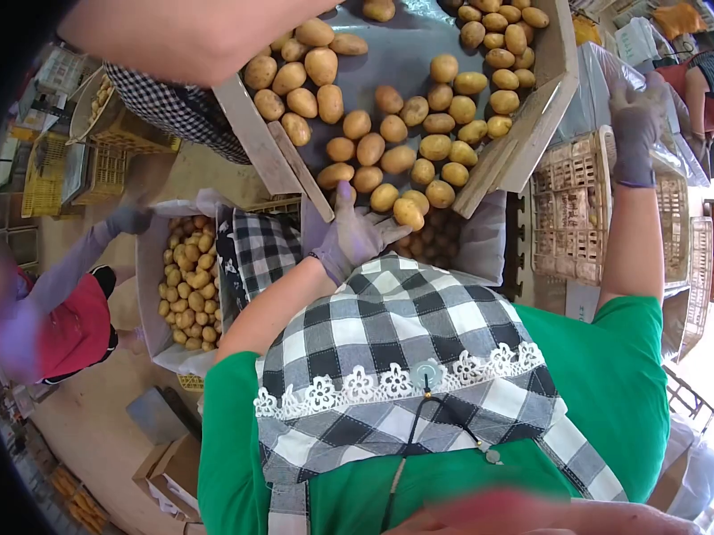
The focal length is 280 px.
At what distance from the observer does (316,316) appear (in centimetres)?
24.3

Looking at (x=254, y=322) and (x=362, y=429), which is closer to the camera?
(x=362, y=429)

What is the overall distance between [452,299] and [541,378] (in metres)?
0.104

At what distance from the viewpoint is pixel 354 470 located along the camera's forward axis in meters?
0.135

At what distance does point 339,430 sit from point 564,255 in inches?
24.78

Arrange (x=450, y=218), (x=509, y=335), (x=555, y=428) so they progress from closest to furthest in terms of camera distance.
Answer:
(x=555, y=428) < (x=509, y=335) < (x=450, y=218)

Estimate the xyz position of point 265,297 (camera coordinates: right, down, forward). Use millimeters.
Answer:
(-112, 35, 321)

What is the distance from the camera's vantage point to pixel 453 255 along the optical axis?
791 millimetres

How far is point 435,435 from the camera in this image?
15.1 centimetres

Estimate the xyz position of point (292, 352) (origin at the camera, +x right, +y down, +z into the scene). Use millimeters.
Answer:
(-56, 70, 219)

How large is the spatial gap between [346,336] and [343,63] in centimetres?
41.3

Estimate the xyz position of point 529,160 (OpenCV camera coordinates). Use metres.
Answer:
(0.250, -0.165, 0.327)

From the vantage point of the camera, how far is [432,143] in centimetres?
39.1

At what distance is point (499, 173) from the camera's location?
1.155 ft

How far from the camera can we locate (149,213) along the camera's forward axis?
1.823ft

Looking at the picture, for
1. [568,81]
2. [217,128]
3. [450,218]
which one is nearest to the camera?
[568,81]

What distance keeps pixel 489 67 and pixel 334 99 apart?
0.279 m

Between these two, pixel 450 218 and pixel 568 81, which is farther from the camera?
pixel 450 218

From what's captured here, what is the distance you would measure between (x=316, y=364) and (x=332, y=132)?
1.204ft

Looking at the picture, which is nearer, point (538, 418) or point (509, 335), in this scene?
point (538, 418)

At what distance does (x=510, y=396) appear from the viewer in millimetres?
152

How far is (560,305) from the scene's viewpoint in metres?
0.658

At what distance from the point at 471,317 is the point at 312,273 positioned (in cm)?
20.7
